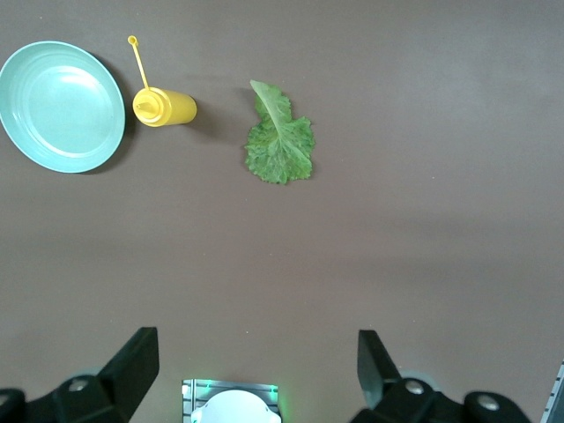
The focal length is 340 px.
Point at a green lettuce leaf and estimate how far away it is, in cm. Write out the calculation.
Location: (280, 143)
Edges: (276, 183), (283, 95)
Size in pixels = sqrt((283 - 276)^2 + (183 - 95)^2) = 88 px
True size ≈ 14.2 cm
Distance from the camera = focal length * true size / size in pixels = 340 * 14.2 / 88 = 54.9 cm
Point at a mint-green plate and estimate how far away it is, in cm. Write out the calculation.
Location: (62, 101)
Edges: (62, 42), (62, 171)
Size in pixels = 171 - 42 = 129 px
True size ≈ 19.8 cm
Distance from the camera = focal length * true size / size in pixels = 340 * 19.8 / 129 = 52.2 cm
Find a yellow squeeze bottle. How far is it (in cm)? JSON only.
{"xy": [159, 107], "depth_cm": 41.3}
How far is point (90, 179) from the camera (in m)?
0.59
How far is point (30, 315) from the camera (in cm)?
65.5
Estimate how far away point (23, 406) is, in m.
0.10
